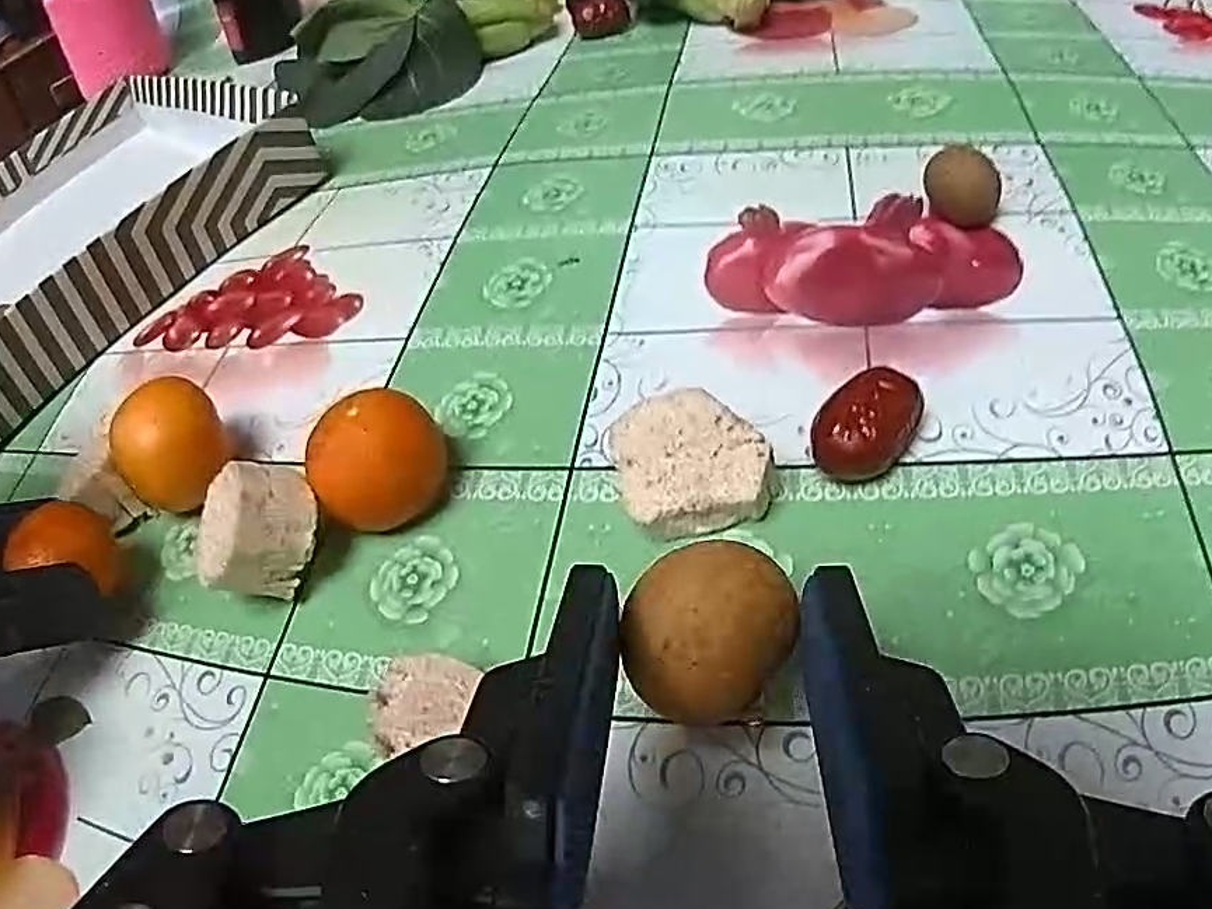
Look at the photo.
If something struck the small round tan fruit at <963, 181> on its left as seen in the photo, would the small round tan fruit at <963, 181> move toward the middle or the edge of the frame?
The edge.
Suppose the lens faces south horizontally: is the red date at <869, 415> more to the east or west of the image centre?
West.
